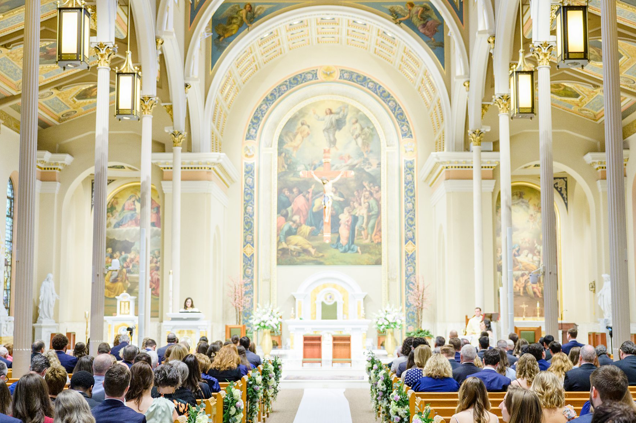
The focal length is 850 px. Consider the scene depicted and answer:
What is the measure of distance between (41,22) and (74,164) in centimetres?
739

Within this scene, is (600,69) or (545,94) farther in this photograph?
(600,69)

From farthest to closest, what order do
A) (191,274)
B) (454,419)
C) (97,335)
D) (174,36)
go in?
1. (191,274)
2. (174,36)
3. (97,335)
4. (454,419)

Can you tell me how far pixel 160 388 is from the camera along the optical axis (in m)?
6.95

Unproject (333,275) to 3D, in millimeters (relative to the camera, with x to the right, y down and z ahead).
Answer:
(508, 2091, 27763)

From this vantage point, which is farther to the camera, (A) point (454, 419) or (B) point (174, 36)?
(B) point (174, 36)

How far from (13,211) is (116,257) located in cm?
404

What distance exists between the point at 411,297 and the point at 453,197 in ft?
14.5

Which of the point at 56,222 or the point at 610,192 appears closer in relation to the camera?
the point at 610,192

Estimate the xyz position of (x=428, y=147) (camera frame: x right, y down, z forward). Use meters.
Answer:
(3.72, -2.17, 28.35)

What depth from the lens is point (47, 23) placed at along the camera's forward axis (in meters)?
18.3

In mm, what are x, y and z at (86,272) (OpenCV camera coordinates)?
(-7621, 2014, 27955)

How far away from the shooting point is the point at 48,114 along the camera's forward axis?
25123 millimetres

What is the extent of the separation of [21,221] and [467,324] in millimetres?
12951

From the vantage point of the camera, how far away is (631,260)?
2431cm

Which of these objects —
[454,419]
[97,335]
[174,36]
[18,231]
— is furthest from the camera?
[174,36]

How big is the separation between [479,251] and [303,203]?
9.49 metres

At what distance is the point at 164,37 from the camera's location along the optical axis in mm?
20216

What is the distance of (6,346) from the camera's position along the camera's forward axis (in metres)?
19.6

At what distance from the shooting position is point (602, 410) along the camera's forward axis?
354 centimetres

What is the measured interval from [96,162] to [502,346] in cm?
742

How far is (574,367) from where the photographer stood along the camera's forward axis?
28.8ft

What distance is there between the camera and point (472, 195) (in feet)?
82.0
